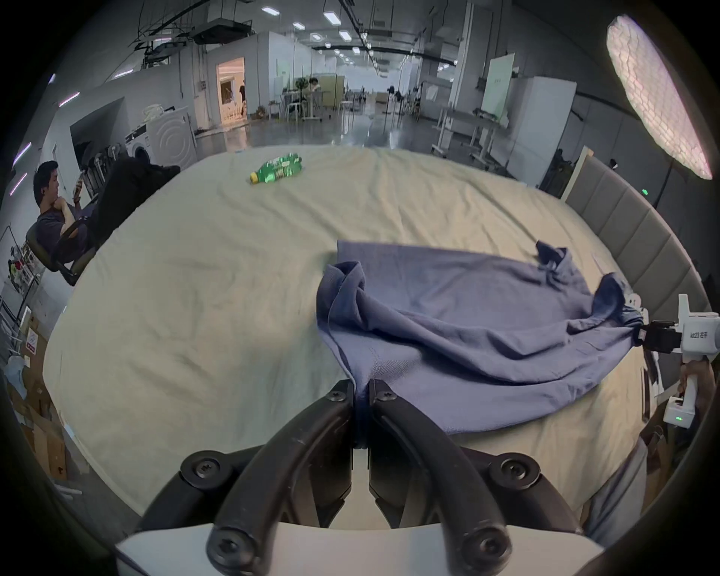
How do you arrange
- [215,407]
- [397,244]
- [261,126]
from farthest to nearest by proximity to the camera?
[261,126]
[397,244]
[215,407]

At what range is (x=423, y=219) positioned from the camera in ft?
1.398

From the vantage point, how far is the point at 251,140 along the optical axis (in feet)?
9.578

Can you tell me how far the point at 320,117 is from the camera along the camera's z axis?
12.827ft

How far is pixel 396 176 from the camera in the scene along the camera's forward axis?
1.884ft

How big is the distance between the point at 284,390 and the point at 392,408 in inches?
6.66

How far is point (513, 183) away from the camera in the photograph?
750 mm

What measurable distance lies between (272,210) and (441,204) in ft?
1.304

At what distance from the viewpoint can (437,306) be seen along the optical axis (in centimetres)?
27.6

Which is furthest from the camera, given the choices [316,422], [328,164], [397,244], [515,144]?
[515,144]

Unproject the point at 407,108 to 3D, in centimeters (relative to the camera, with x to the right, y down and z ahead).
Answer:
(143.0, -544.9, 485.6)

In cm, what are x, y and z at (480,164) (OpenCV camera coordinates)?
(186.8, -192.8, 261.2)

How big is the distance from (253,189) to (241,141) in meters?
3.981

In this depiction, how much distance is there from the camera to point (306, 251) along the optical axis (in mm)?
336

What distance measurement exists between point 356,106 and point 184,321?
6.992 metres

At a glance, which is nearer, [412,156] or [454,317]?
[454,317]

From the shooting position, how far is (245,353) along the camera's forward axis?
0.223m

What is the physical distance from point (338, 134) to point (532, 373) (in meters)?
3.973

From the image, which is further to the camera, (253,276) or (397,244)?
(397,244)

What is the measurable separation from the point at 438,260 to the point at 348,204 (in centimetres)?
23.0

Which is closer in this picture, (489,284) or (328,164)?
(489,284)

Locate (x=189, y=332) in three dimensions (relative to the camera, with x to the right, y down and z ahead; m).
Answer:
(-0.233, 0.059, 0.228)

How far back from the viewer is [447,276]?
1.042 ft
